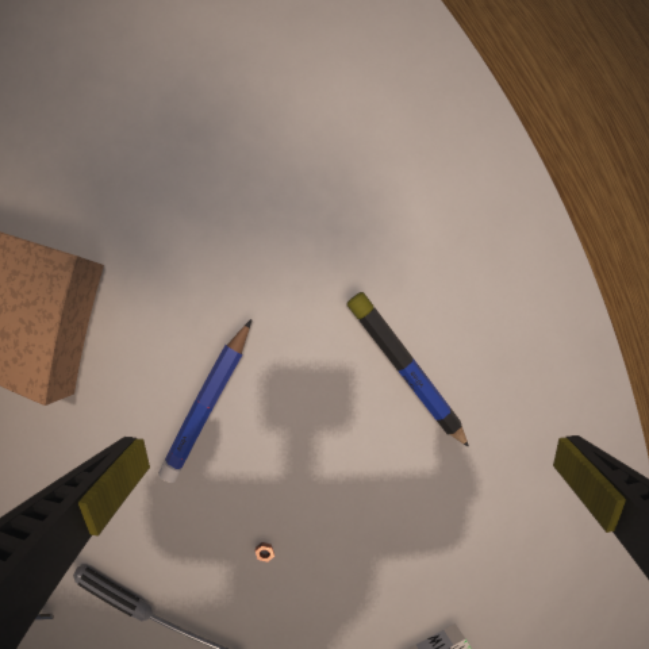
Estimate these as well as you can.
**closest to fingertips? the pencil at [406, 365] / the nut at [264, 548]
1. the nut
2. the pencil**
2

**wrist camera: gripper needs up or down to point at the box at [0, 306]?
1. up
2. down**
1

**Need to align with the screwdriver at [127, 602]: what's my horizontal and vertical correction?
1. 13 cm to the left; 14 cm up
2. 13 cm to the right; 14 cm up
3. 13 cm to the left; 14 cm down
4. 13 cm to the right; 14 cm down**
3

**Move the end effector until it points at point [567, 628] — how far in each direction, sideways and vertical?
1. 18 cm to the right; 26 cm up
2. 18 cm to the left; 26 cm down
3. 18 cm to the right; 26 cm down
4. 18 cm to the left; 26 cm up**
3

**Advance the TCP 6 cm along its approach direction: would it remain short of the pencil at [203, 406]?
1. No
2. Yes**
2

**Can you tell me the distance from the gripper's fingers to point [383, 331]?
1. 24 cm
2. 6 cm
3. 12 cm
4. 3 cm**
3

**Should the arm shift up or down, in the image from its camera, to be aimed at point [252, 57]?
1. up
2. down**
1

